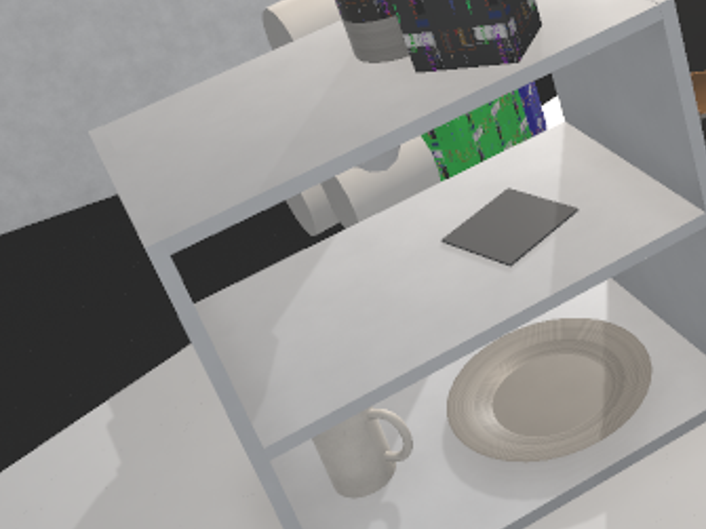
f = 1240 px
How far away does the mug at (x=361, y=452) sit from the point where this was shot (m)? Leave out the unit. -> 1.26
How far back from pixel (x=361, y=416) is pixel (x=180, y=458) along the optical axis (m)? Leave out the unit. -> 0.22
how far is it the mug at (x=361, y=452) to the plate at (x=548, y=390)
Use m. Leave out the unit. -> 0.21
Depth reading at the plate at (x=548, y=390) (m)? Leave out the unit. -> 1.32
Along the viewing direction, how far away is pixel (x=534, y=175) (m)? Leave out the unit. -> 1.27
How far off is the tile at (x=508, y=226) from whoever took this picture (m)? Leave out the unit. -> 1.20
Along the viewing direction, how far away is pixel (x=401, y=508) (m)? Leave out the unit. -> 1.26
Looking at this photo, what's the depth of pixel (x=462, y=186) (m)? Leave out the unit. -> 1.30
